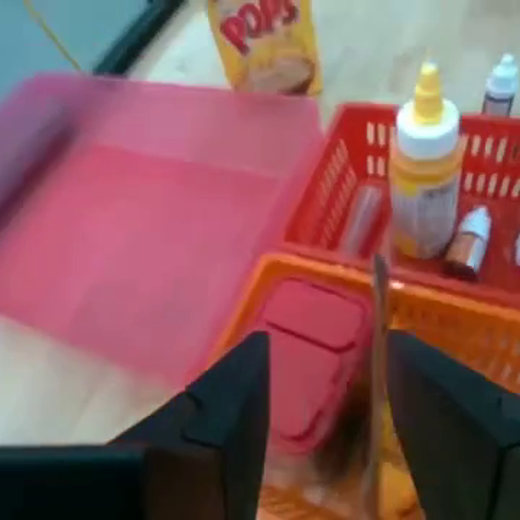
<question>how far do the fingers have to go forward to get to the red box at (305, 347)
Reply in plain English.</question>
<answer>Ignoring sideways offset, the red box at (305, 347) is ahead of the fingertips along the gripper's pointing direction by 0.058 m.</answer>
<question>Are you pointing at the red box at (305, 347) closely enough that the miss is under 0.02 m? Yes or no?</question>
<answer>no</answer>
